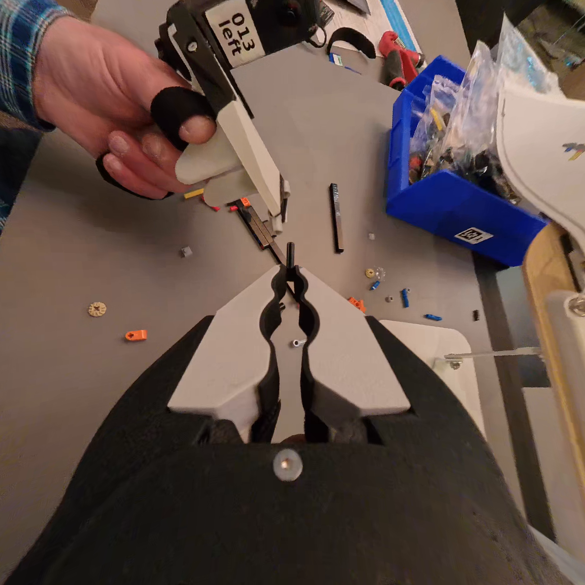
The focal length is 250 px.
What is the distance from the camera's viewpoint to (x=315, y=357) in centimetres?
7.8

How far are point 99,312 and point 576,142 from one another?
475 mm

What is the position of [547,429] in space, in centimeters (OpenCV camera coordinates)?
(36.5, 19.7, 36.1)

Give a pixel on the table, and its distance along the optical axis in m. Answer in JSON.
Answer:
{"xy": [73, 251], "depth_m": 0.226}

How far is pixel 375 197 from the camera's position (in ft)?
1.230

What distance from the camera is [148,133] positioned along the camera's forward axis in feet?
0.599

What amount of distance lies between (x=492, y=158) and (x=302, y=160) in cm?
22.5

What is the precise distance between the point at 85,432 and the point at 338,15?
2.561ft

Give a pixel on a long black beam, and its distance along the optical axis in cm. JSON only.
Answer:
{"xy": [336, 216], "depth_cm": 33.0}

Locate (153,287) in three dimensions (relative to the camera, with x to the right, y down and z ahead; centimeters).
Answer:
(-13.5, -0.5, 24.1)

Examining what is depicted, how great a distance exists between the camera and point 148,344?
0.226 meters

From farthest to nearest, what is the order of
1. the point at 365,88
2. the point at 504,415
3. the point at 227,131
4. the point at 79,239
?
the point at 365,88 > the point at 504,415 > the point at 79,239 > the point at 227,131

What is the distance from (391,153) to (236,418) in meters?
0.418

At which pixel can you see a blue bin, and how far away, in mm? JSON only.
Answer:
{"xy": [444, 203], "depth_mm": 321}

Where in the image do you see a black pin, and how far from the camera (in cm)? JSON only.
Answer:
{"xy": [289, 253], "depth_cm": 15.1}

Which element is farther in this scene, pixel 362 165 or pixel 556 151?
pixel 362 165

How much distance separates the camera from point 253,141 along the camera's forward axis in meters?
0.142

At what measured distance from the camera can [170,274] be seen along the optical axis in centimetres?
24.9

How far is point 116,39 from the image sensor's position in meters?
0.152

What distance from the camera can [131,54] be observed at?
5.87 inches

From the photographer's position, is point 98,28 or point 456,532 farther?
point 98,28
